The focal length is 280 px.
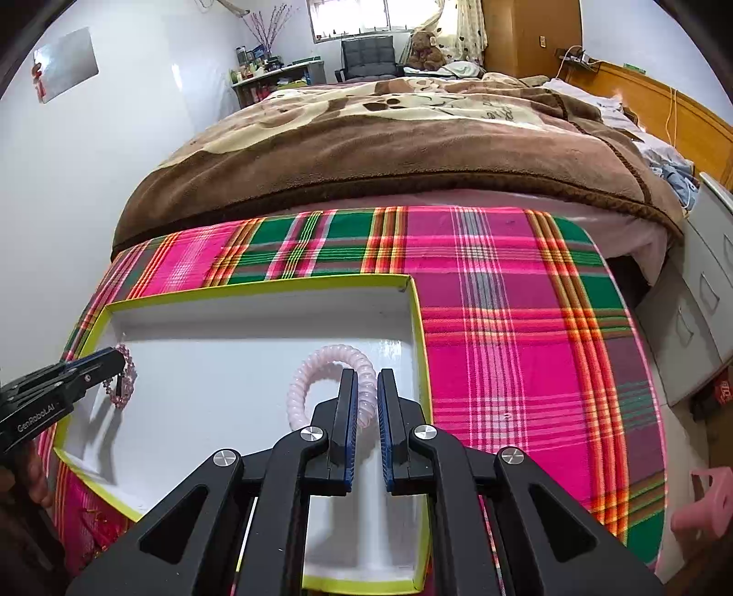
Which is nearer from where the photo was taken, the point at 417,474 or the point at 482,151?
the point at 417,474

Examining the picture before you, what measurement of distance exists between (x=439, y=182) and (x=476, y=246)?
32.8cm

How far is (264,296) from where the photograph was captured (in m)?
0.168

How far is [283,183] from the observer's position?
0.516 metres

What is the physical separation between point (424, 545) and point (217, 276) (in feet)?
0.802

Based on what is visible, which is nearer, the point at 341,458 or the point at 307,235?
the point at 341,458

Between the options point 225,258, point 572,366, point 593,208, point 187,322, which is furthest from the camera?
point 593,208

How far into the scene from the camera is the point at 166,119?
1.157 metres

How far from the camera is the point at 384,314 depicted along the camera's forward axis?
164 mm

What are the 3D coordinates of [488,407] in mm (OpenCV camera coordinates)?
(65, 52, 131)

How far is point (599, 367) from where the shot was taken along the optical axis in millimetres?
128

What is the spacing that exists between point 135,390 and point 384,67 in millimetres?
2610

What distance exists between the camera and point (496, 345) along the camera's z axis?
0.500 feet

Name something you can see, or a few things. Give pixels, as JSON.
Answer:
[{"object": "pale pink spiral hair tie", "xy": [320, 380]}]

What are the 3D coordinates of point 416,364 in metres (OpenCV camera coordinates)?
(0.027, 0.029, 0.142)

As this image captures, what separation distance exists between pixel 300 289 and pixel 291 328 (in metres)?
0.028

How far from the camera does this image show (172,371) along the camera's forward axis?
0.169 metres

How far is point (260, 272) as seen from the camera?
0.219 m
